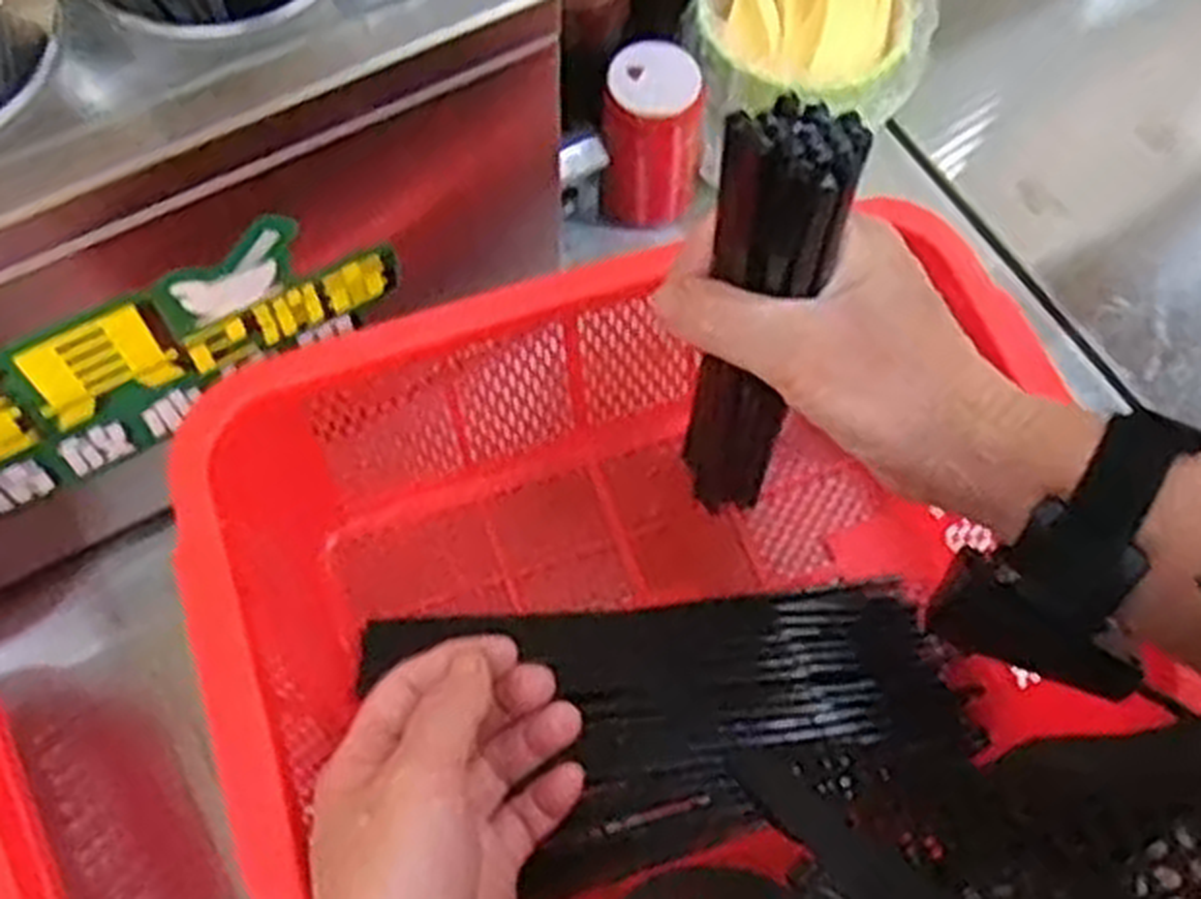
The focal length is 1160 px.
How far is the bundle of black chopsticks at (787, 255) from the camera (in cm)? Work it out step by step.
Opposite edges: (823, 103), (700, 502)
Actual span ~ 15.8 cm
Span in pixels = sqrt((823 - 700)**2 + (502 - 103)**2) = 418 px
Distance = focal length * actual span / span in pixels = 1160 * 15.8 / 418 = 43.8 cm
